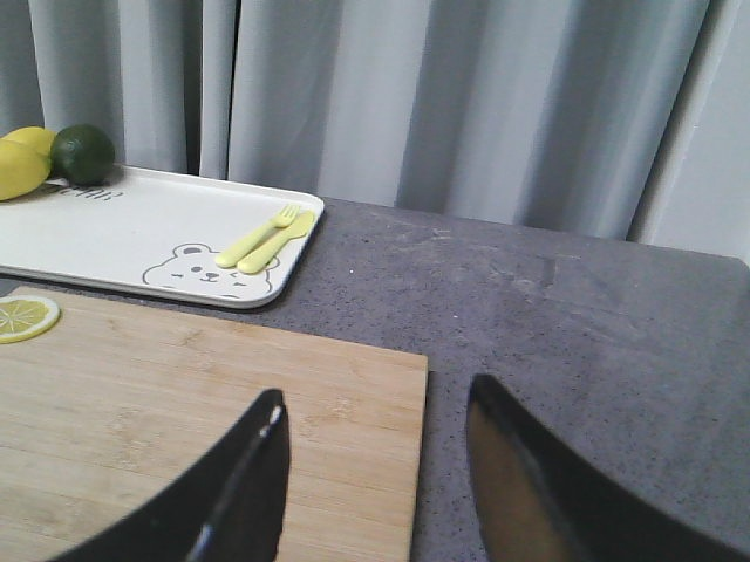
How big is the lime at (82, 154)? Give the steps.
Actual size ≈ 6.9 cm
Edge pixels: (82, 124), (82, 185)
Size in pixels = 185 − 124 = 61 px
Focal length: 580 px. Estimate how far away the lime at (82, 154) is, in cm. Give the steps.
Depth = focal length × actual size ÷ size in pixels = 580 × 6.9 ÷ 61 = 65.6 cm
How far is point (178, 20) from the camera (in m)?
0.697
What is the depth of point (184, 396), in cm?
36.8
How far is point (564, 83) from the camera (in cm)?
67.8
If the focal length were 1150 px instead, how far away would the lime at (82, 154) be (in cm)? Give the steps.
Depth = focal length × actual size ÷ size in pixels = 1150 × 6.9 ÷ 61 = 130.1 cm
